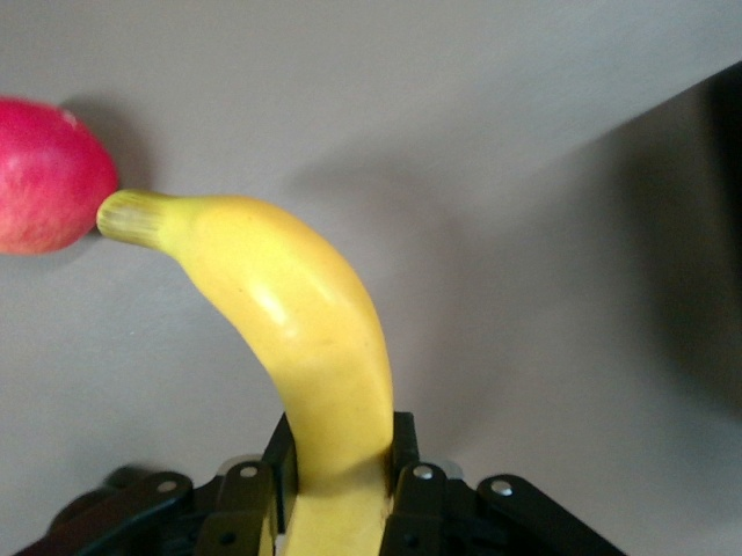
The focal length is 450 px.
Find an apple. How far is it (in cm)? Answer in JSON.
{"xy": [58, 173], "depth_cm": 20.4}
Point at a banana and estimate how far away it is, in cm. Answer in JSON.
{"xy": [271, 275], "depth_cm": 12.5}
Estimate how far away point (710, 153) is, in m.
0.232
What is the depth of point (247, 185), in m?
0.252
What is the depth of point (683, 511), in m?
0.275
